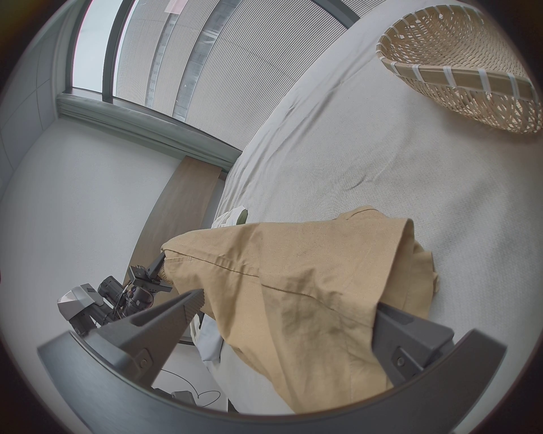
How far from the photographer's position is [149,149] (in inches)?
43.98

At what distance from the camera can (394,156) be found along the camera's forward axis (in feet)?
0.439

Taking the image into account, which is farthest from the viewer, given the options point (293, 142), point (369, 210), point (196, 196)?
point (196, 196)

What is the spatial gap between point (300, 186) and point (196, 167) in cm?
129.7

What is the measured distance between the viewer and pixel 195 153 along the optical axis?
120.7 centimetres

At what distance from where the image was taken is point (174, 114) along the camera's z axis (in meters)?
1.011

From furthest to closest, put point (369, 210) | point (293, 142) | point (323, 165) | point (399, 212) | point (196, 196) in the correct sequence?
point (196, 196) > point (293, 142) > point (323, 165) > point (369, 210) > point (399, 212)

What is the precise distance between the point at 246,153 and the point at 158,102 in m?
1.019

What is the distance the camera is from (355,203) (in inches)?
6.73

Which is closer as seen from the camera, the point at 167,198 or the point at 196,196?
the point at 167,198

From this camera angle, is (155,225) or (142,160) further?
(142,160)

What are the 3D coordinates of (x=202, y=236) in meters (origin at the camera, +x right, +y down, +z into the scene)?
(-0.109, 0.031, 0.219)

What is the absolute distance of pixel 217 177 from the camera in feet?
4.373

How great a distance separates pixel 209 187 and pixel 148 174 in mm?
585

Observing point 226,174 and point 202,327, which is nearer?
point 202,327

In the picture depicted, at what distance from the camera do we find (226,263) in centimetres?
18.0

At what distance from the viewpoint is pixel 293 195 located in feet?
0.990

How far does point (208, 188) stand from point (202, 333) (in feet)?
3.625

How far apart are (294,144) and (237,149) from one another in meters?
1.085

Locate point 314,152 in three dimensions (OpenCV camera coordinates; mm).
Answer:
(90, -137, 286)

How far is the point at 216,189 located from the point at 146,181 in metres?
0.645

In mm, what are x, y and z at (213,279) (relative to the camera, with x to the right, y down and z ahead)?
(-73, 78, 171)

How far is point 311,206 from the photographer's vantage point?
24.3cm
